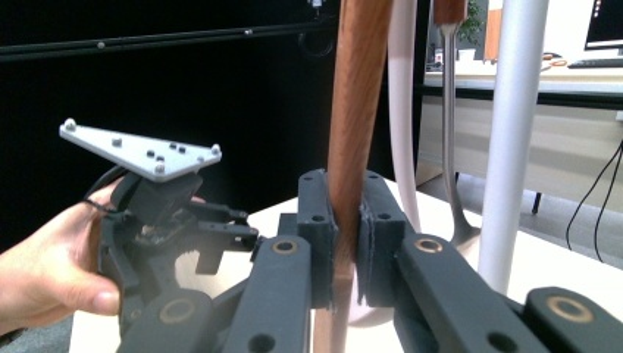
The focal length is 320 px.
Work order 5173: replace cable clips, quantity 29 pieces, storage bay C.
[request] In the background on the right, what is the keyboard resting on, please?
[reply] On the desk
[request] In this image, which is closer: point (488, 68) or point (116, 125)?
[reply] Point (116, 125)
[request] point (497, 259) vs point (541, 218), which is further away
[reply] Point (541, 218)
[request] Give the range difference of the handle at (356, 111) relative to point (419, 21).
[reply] Approximately -3.8 feet
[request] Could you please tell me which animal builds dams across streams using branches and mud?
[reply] The beaver
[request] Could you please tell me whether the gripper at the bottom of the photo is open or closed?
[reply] The gripper is closed around a brown wooden-looking handle.
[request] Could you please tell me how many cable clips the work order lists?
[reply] The work order lists 29 pieces.
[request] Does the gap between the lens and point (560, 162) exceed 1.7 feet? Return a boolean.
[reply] True
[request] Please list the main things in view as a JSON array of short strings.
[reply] ["dark gripper jaws", "brown wooden-looking handle", "hand", "black device with a light triangular plate", "metal utensil", "white pole", "pale upright handle", "white table", "black panel", "desk", "keyboard", "monitor", "scissors", "plant", "black cables"]
